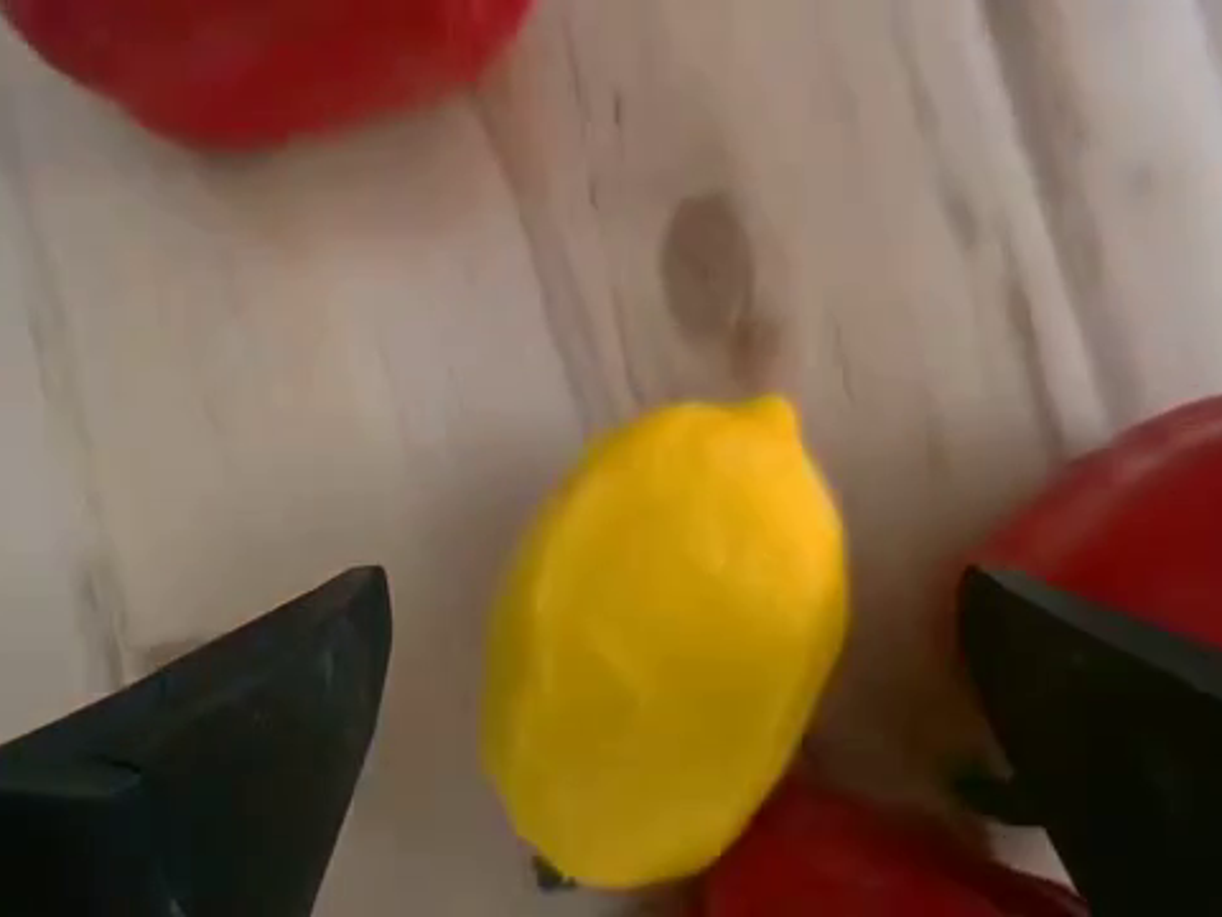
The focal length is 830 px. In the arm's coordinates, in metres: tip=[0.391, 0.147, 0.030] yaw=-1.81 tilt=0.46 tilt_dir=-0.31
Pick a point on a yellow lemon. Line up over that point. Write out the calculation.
Yellow lemon: at (668, 640)
Going straight down, the gripper lands at: (690, 603)
Gap right in the image ≈ -0.003 m
Gap up in the image ≈ -0.004 m
Image right, in the arm's axes = (cos(yaw), sin(yaw)) = (cos(-1.81), sin(-1.81)) = (-0.237, -0.972)
Image up, in the arm's axes = (-sin(yaw), cos(yaw)) = (0.972, -0.237)
Move = gap right × image right + gap up × image up = -0.003 × (-0.237, -0.972) + (-0.004) × (0.972, -0.237) = (-0.003, 0.004) m
Target = tip + move = (0.391, 0.147) + (-0.003, 0.004) = (0.388, 0.151) m
Distance to move = √((-0.003)² + 0.004²) = 0.005 m
Lined up before moving (within 0.02 m)? 0.005 < 0.02, so yes
